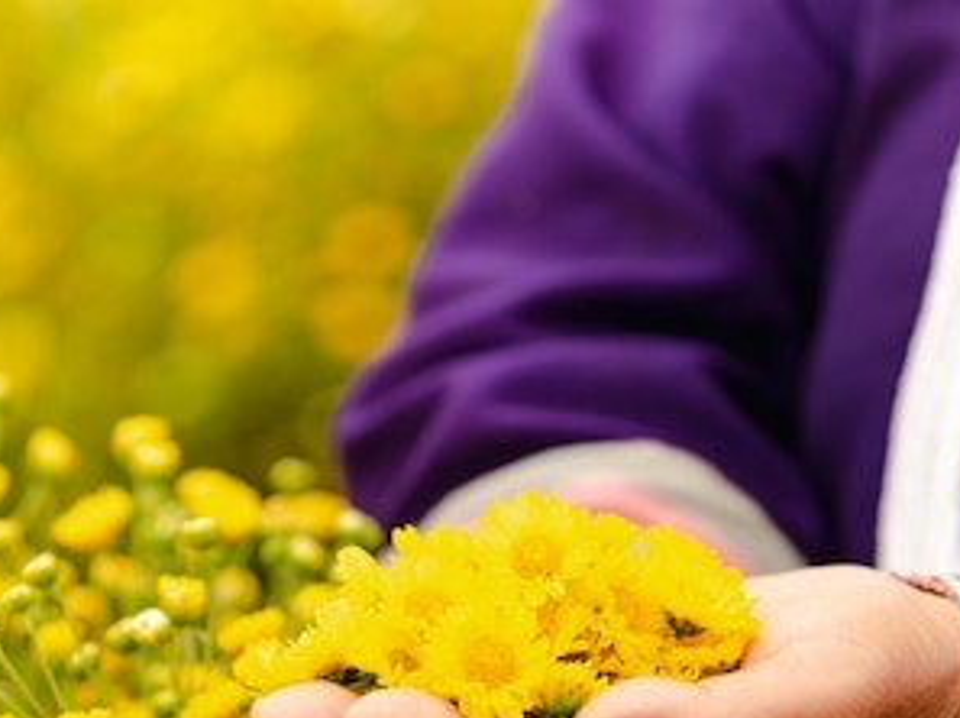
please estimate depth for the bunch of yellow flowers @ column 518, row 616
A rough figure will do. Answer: Measured from the camera, the bunch of yellow flowers @ column 518, row 616 is 86 centimeters away.
